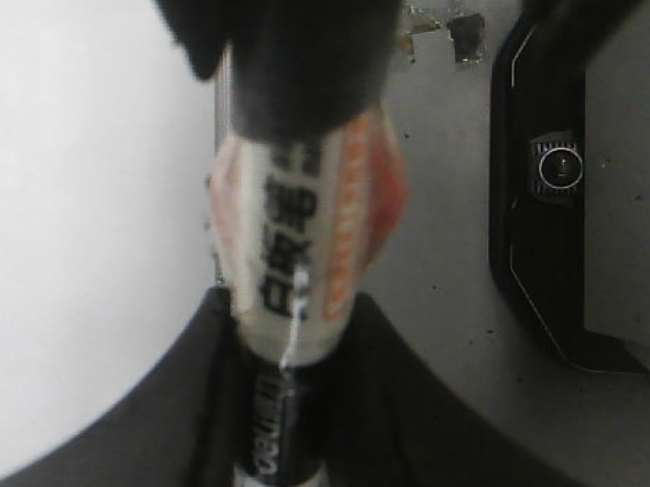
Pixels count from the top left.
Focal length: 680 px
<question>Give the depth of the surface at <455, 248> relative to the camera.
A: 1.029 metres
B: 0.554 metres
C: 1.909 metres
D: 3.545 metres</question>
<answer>A</answer>
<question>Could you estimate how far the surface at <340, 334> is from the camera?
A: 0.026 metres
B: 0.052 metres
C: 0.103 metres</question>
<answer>C</answer>
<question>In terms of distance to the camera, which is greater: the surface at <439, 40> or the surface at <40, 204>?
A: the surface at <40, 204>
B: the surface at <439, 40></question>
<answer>B</answer>
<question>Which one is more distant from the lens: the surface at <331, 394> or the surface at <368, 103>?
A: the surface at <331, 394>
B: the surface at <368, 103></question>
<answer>A</answer>
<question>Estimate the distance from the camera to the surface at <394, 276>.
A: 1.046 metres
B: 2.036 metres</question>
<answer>A</answer>
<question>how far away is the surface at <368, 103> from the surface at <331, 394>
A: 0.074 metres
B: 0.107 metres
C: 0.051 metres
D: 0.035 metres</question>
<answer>C</answer>
